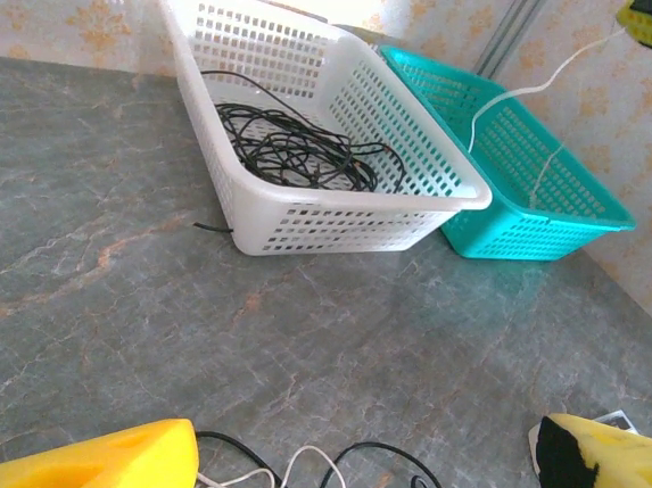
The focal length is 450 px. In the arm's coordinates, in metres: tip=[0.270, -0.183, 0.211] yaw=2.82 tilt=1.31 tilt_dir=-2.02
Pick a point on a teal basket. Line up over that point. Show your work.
Teal basket: at (531, 222)
Going straight down, the gripper lands: below the image
Offset right in the image ≈ 0.245 m
Offset up in the image ≈ 0.346 m
Image right, in the arm's axes = (cos(yaw), sin(yaw)) = (cos(2.82), sin(2.82)) = (-0.949, 0.316)
Image up, in the arm's axes = (-sin(yaw), cos(yaw)) = (-0.316, -0.949)
Move = offset right × image right + offset up × image up = 0.245 × (-0.949, 0.316) + 0.346 × (-0.316, -0.949) = (-0.342, -0.251) m
New position = tip + move = (0.270, -0.183) + (-0.342, -0.251) = (-0.072, -0.434) m
Length of the move = √((-0.342)² + (-0.251)²) = 0.424 m
Already lined up (within 0.02 m)? 0.424 ≥ 0.02, so no
